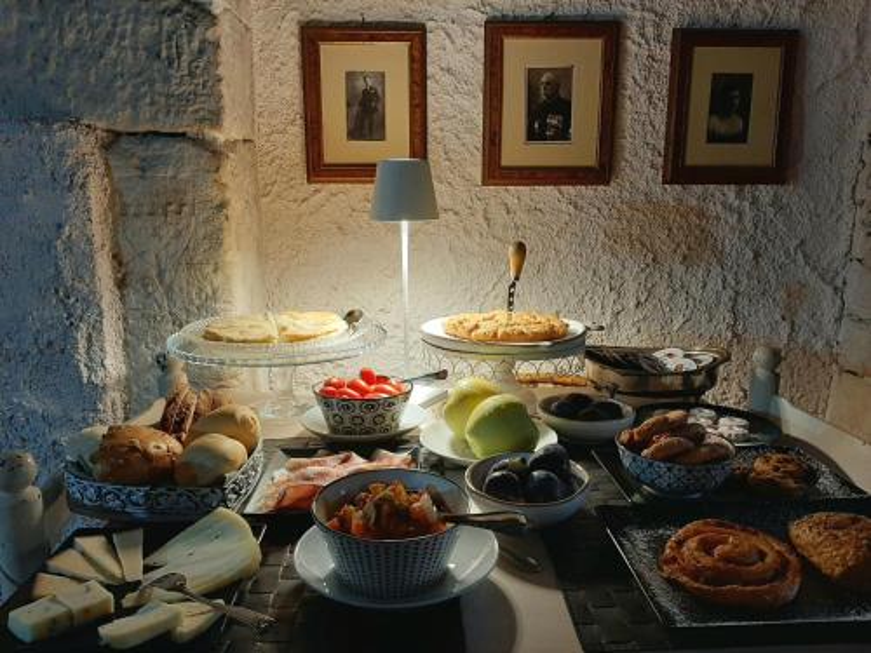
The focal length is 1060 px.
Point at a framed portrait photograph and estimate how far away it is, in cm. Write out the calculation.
Location: (549, 101)
Opposite edges: (542, 185), (556, 21)
Apparent span = sqrt((556 - 542)**2 + (185 - 21)**2) = 165 px
True span ~ 30.2 cm
Distance from the camera = focal length * true span / apparent span = 1060 * 30.2 / 165 = 194.0 cm
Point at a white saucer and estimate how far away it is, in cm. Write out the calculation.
Location: (453, 582)
Opposite edges: (298, 573), (495, 563)
Apparent span = sqrt((495 - 298)**2 + (573 - 563)**2) = 197 px
True span ~ 20.3 cm
Distance from the camera = focal length * true span / apparent span = 1060 * 20.3 / 197 = 109.2 cm
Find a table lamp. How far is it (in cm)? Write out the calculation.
Location: (405, 209)
Opposite edges: (403, 159), (406, 373)
Apparent span = sqrt((406 - 403)**2 + (373 - 159)**2) = 214 px
True span ~ 34.0 cm
Distance from the camera = focal length * true span / apparent span = 1060 * 34.0 / 214 = 168.4 cm
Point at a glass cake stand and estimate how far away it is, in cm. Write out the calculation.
Location: (276, 357)
Opposite edges: (171, 356), (382, 343)
Apparent span = sqrt((382 - 171)**2 + (356 - 343)**2) = 211 px
True span ~ 29.0 cm
Distance from the camera = focal length * true span / apparent span = 1060 * 29.0 / 211 = 145.7 cm
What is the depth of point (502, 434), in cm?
131.0
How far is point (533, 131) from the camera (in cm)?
197.0
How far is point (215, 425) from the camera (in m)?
1.28
